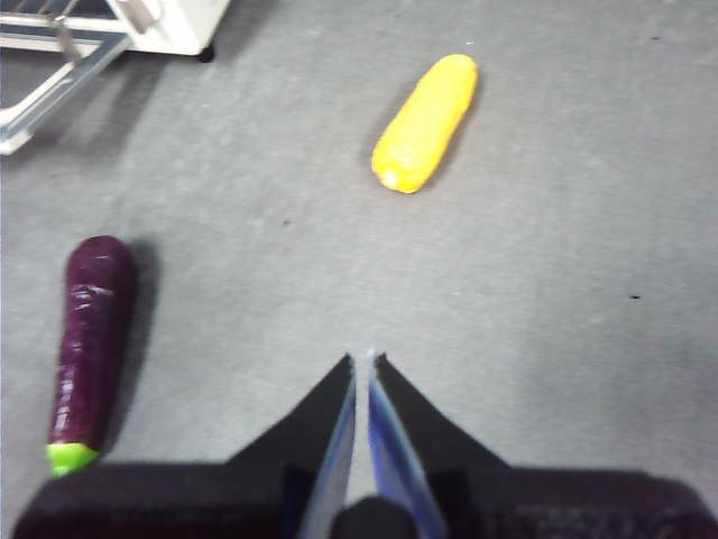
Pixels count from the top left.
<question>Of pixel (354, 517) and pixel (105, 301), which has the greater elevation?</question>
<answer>Pixel (354, 517).</answer>
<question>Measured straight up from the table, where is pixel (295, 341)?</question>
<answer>0.0 cm.</answer>
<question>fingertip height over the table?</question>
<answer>18.9 cm.</answer>
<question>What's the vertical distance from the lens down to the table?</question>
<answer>32.0 cm.</answer>
